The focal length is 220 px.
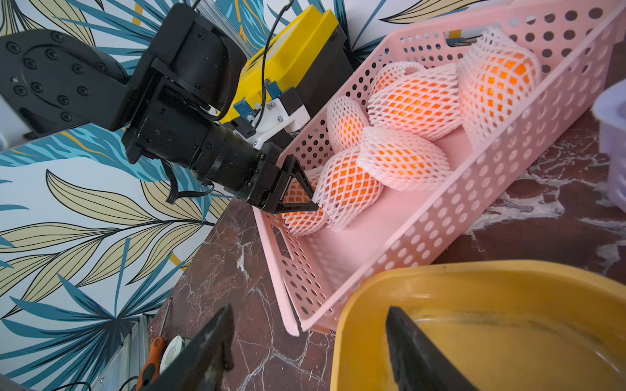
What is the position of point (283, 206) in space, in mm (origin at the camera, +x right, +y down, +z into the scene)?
(-29, 15, 262)

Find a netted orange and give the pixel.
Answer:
[301,217]

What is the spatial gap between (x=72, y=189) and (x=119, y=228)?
0.396ft

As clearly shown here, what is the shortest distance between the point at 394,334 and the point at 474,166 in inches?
5.31

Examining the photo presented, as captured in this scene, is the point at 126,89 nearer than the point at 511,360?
No

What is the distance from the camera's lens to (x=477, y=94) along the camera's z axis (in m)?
0.208

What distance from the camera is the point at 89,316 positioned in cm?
53.0

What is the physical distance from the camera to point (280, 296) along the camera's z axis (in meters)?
0.200

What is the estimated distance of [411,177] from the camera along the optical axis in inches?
9.20

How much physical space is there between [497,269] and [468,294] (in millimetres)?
40

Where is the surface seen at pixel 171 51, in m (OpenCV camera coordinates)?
(-0.113, -0.110, 0.184)

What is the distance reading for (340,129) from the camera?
0.337 meters

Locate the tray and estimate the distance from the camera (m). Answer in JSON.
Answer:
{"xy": [439, 270], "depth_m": 0.146}

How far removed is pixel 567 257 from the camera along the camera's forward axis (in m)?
0.159

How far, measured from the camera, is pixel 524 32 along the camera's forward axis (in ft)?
0.706

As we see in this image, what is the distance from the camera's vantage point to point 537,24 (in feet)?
0.669

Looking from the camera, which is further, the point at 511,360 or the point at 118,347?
the point at 118,347

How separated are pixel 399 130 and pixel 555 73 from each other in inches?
4.91

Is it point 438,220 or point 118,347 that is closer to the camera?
point 438,220
